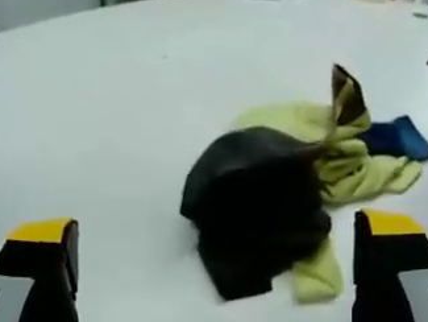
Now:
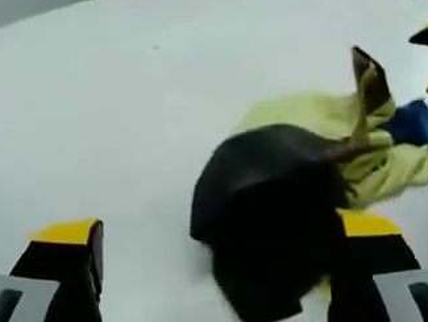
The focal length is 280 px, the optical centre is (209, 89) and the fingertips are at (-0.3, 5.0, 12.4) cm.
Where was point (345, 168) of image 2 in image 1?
[321, 169]
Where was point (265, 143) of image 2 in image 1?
[246, 140]
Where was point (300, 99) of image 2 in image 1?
[283, 107]
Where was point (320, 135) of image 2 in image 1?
[295, 137]
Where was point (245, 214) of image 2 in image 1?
[226, 196]
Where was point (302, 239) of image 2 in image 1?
[275, 225]
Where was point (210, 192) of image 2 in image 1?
[200, 178]
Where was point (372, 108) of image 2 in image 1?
[349, 119]
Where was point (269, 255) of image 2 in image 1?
[246, 237]
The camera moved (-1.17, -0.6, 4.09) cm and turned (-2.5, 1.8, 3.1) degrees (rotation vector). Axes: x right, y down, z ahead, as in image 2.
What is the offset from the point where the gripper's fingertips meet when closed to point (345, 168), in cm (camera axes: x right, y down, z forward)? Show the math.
Same point in image 1: (321, 169)
Lens distortion: too large to triangulate
Depth by eye: about 20.8 cm
Right of the camera: about 11.4 cm
Down from the camera: about 6.6 cm
From the fingertips = (right, down, depth) - fingertips = (11.4, 6.6, 20.8) - (-0.3, 5.0, 12.4) = (11.7, 1.6, 8.4) cm
Between the fingers? no
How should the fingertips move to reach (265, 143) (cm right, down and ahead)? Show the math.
Same point in image 1: (246, 140)
Lens distortion: small
With the camera's turn undone = (246, 140) rotated by (2.5, -1.8, -3.1) degrees = (239, 125)
Parallax in x = 239 - 265 = -26 px
Pixels from centre = 239 - 209 = 30 px
Depth = (focal length * move right - pixels from centre * move ahead) / parallax = (280 * (-1.17) - 30 * 4.09) / (-26) = (-327.6 - 122.7) / (-26) = -450.3 / (-26) = 17.3 cm
Right of the camera = (x - centre x) * depth / focal length = (265 - 209) * 17.3 / 280 = 3.5 cm
Down from the camera = (y - centre y) * depth / focal length = (143 - 89) * 17.3 / 280 = 3.3 cm
From the fingertips = (right, down, depth) - fingertips = (3.5, 3.3, 17.3) - (-0.3, 5.0, 12.4) = (3.8, -1.7, 4.9) cm
Between the fingers? no
